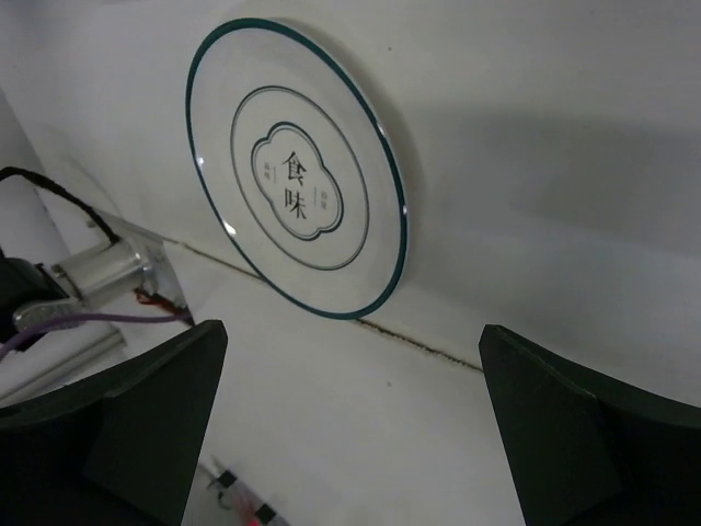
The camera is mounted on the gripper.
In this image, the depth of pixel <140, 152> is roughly 15 inches.
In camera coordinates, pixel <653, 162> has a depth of 6 inches.
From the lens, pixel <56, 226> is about 29 inches away.
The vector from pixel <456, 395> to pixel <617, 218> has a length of 6 inches.
